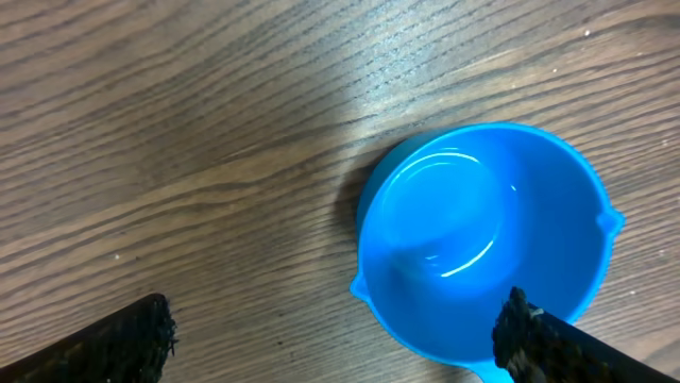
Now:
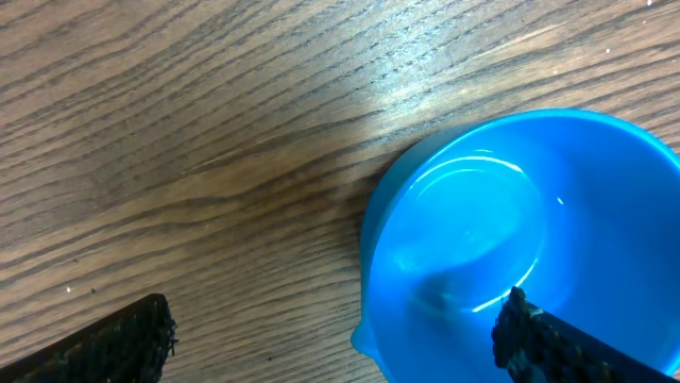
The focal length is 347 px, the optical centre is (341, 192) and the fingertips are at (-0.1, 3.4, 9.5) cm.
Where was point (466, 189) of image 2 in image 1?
[441, 179]
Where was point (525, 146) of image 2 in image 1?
[487, 147]
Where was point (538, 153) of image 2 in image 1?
[497, 153]
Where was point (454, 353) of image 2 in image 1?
[426, 306]
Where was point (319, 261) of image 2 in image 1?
[322, 235]
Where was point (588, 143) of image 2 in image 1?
[532, 150]
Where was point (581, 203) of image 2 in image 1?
[528, 194]
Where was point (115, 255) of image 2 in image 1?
[156, 229]
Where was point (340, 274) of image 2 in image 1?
[339, 246]
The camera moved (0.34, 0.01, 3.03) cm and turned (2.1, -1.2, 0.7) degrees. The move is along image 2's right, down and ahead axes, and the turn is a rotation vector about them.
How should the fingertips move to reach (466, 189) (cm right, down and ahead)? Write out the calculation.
Match in image 1: (441, 179)
Lens distortion: small
Corrected for the turn = (441, 179) rotated by (-2.1, 1.2, -0.7) degrees = (449, 190)
Disparity in x = 449 - 466 = -17 px
Pixels from centre = 449 - 341 = 108 px
Depth = (focal length * move right - pixels from centre * move ahead) / disparity = (347 * 0.34 - 108 * 3.03) / (-17) = (117.98 - 327.24) / (-17) = -209.26 / (-17) = 12.3 cm
Right of the camera = (x - centre x) * depth / focal length = (466 - 341) * 12.3 / 347 = 4.4 cm
Down from the camera = (y - centre y) * depth / focal length = (189 - 192) * 12.3 / 347 = -0.1 cm
Offset = (right, down, depth) - fingertips = (4.4, -0.1, 12.3) - (-0.1, 3.4, 9.5) = (4.5, -3.5, 2.8) cm
Between the fingers? no
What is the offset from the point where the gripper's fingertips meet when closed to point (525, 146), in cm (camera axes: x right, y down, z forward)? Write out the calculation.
Match in image 1: (487, 147)
Lens distortion: small
Corrected for the turn = (487, 147) rotated by (-2.1, 1.2, -0.7) degrees = (495, 158)
Disparity in x = 495 - 525 = -30 px
Pixels from centre = 495 - 341 = 154 px
Depth = (focal length * move right - pixels from centre * move ahead) / disparity = (347 * 0.34 - 154 * 3.03) / (-30) = (117.98 - 466.62) / (-30) = -348.64 / (-30) = 11.6 cm
Right of the camera = (x - centre x) * depth / focal length = (525 - 341) * 11.6 / 347 = 6.2 cm
Down from the camera = (y - centre y) * depth / focal length = (146 - 192) * 11.6 / 347 = -1.5 cm
Offset = (right, down, depth) - fingertips = (6.2, -1.5, 11.6) - (-0.1, 3.4, 9.5) = (6.3, -4.9, 2.1) cm
Between the fingers? no
